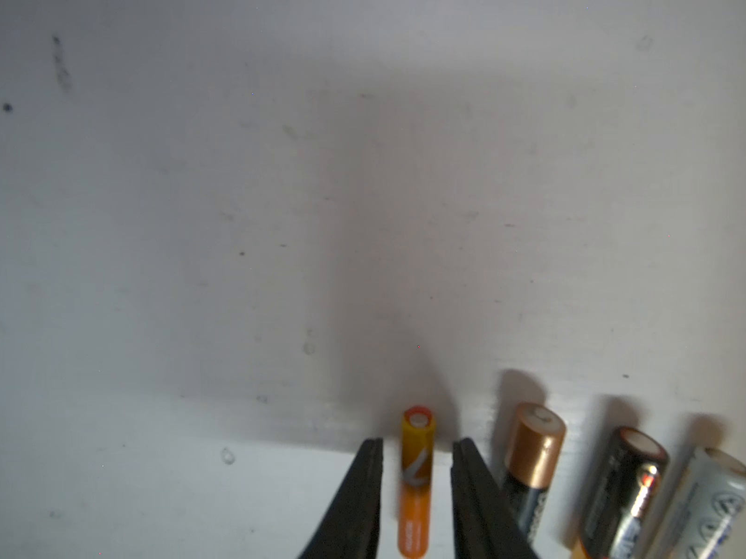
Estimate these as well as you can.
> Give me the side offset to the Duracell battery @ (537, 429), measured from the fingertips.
right by 3.2 cm
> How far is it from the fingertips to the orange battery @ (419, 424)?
approx. 1.1 cm
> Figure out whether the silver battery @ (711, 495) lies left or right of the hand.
right
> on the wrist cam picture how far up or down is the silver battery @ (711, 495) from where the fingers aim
down by 0.6 cm
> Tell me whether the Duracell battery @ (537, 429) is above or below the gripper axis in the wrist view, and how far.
up by 1.4 cm
